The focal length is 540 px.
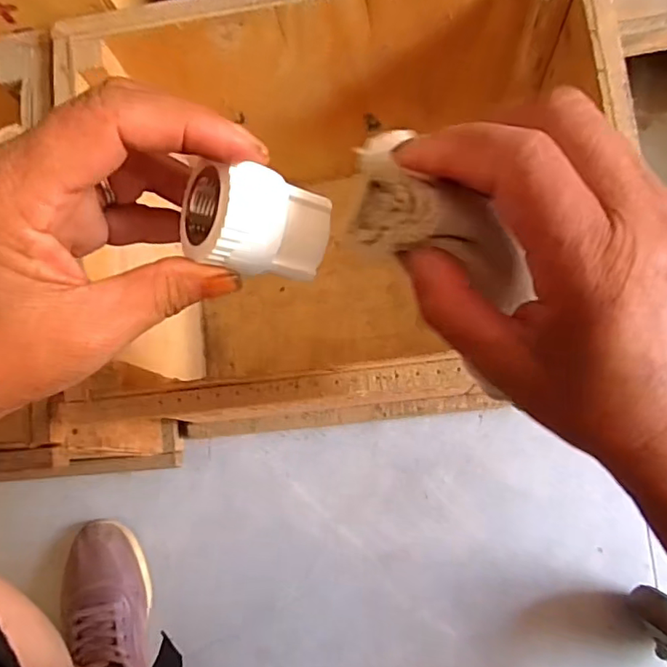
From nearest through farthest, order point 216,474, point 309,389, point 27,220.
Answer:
point 27,220 → point 309,389 → point 216,474

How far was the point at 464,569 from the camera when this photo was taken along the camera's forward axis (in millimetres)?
572

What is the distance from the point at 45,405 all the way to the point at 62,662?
181mm

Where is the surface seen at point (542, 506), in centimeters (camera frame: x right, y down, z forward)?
(22.8, 19.3, 57.3)

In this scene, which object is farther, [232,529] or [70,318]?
[232,529]

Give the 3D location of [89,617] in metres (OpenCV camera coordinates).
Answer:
(-0.258, 0.302, 0.544)

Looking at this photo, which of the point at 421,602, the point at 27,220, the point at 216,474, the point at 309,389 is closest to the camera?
the point at 27,220

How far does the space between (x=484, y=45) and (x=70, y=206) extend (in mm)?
410

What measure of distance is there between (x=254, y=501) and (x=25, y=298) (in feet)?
1.618

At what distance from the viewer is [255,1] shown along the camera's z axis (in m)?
0.433

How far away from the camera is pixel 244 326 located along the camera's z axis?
654 mm

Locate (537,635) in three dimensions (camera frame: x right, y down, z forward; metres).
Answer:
(0.220, 0.328, 0.549)

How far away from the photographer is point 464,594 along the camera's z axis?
56.5cm

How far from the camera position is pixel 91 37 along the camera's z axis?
1.468ft

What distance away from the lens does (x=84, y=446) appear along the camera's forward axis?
45.3cm

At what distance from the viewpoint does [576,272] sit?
5.93 inches

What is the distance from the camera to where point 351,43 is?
471 millimetres

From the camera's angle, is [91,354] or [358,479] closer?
[91,354]

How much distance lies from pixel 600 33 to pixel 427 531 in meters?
0.468

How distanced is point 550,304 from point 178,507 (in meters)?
0.574

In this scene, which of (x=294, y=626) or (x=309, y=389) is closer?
(x=309, y=389)

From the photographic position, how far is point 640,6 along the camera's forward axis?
0.501 meters

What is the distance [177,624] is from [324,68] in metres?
0.595
